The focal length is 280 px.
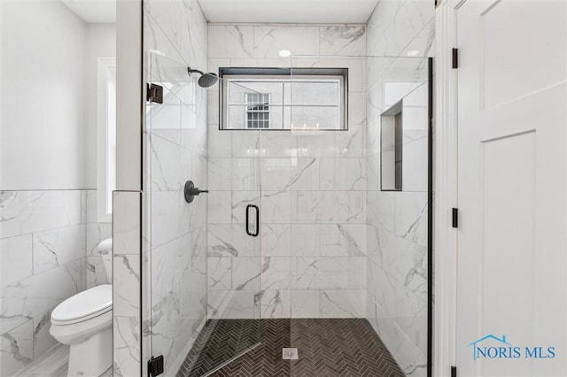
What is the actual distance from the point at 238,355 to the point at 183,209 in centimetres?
111

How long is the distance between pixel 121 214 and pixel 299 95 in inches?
47.8

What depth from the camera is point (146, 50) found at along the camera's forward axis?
1452 mm

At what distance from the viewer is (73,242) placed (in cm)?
231

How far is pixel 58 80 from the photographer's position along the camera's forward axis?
86.6 inches

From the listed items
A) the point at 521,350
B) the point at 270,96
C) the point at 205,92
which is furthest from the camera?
the point at 270,96

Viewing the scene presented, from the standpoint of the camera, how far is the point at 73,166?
2.34m

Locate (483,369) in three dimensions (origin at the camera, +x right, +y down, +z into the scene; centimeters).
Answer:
(83, 75, 116)

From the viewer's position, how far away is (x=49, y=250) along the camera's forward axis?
6.86 ft

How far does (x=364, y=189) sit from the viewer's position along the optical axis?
170 centimetres

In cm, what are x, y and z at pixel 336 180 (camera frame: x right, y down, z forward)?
(32, -5, 171)

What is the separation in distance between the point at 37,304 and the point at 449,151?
2810 millimetres

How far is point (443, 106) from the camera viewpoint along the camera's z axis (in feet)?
4.53

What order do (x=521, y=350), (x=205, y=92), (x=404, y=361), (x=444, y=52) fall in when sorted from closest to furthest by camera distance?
(x=521, y=350) < (x=444, y=52) < (x=404, y=361) < (x=205, y=92)

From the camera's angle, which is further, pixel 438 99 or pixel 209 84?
pixel 209 84

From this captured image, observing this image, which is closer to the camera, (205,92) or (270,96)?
(205,92)

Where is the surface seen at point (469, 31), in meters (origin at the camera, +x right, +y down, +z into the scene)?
(0.80, -0.68, 1.22)

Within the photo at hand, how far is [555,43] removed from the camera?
0.84 m

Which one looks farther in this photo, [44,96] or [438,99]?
[44,96]

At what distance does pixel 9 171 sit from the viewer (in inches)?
71.7

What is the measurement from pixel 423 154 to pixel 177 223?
1.51 meters

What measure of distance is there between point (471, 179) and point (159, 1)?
6.16 ft

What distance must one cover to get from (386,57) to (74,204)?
260cm
